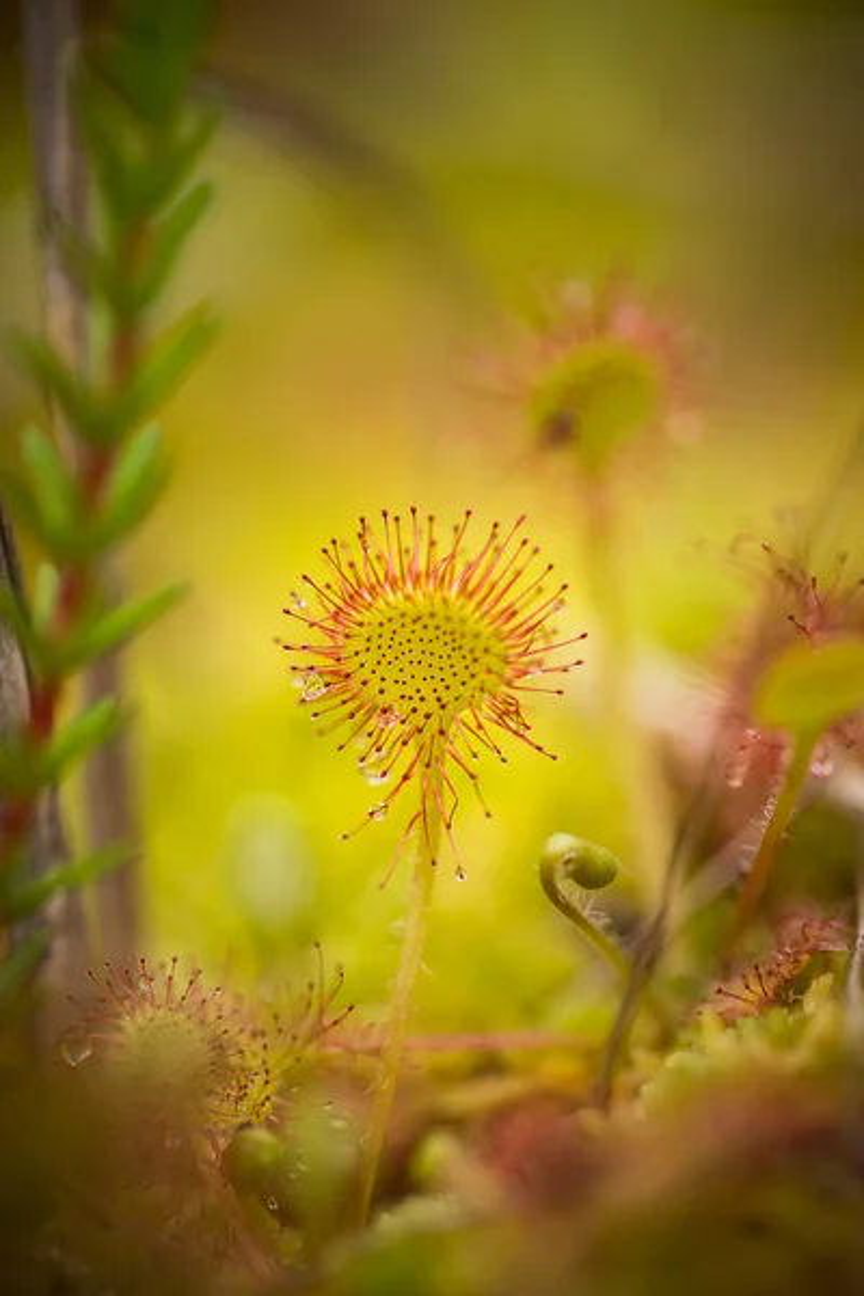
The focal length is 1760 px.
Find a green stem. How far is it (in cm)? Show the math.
Pixel: (405, 988)
Opposite edges: (361, 1225), (435, 767)
Size in the image = sqrt((435 - 361)^2 + (1225 - 767)^2) = 464 px
Real size ≈ 2.2 cm
Distance = focal length * real size / size in the image = 1760 * 2.2 / 464 = 8.3 cm
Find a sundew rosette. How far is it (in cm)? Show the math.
Pixel: (428, 655)
Opposite edges: (402, 841), (467, 513)
Size in the image = sqrt((467 - 402)^2 + (841 - 513)^2) = 334 px
Real size ≈ 1.7 cm
Distance = focal length * real size / size in the image = 1760 * 1.7 / 334 = 9.0 cm
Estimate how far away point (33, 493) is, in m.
0.081
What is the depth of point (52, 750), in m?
0.081
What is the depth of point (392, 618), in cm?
8.7
